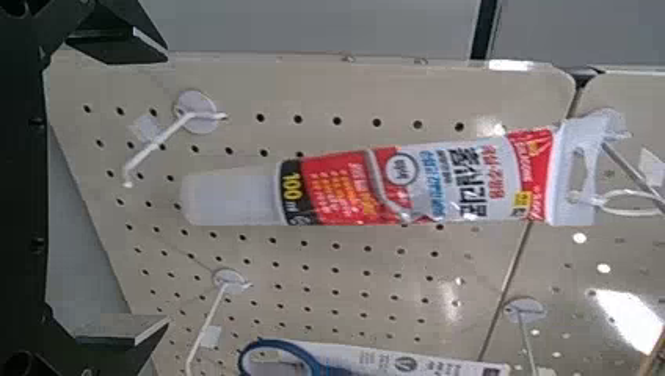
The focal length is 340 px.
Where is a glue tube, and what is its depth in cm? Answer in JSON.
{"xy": [497, 177], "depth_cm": 15.6}
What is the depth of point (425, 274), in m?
0.311
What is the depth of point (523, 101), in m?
0.226
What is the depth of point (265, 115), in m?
0.253
